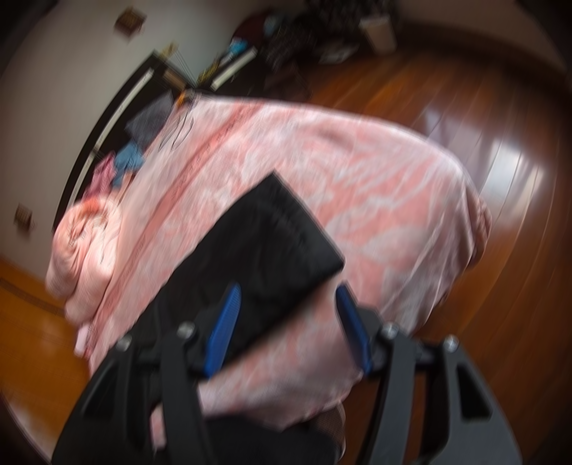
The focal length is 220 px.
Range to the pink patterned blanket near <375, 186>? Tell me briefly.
Looks like 9.6 in.
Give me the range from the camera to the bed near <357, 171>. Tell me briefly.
Depth: 10.6 in.
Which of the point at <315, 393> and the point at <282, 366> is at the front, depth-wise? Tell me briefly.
The point at <282, 366>, by the look of it.
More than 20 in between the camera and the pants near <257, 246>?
No.
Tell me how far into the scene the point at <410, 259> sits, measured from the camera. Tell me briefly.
Around 8.5 in.
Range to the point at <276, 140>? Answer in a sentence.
The point at <276, 140> sits about 16.4 in away.
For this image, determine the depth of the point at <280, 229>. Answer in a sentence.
Its depth is about 10.4 in.
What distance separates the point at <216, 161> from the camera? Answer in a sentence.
It's 20.6 in away.
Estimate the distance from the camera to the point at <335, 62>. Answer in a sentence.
The depth is 52.7 in.
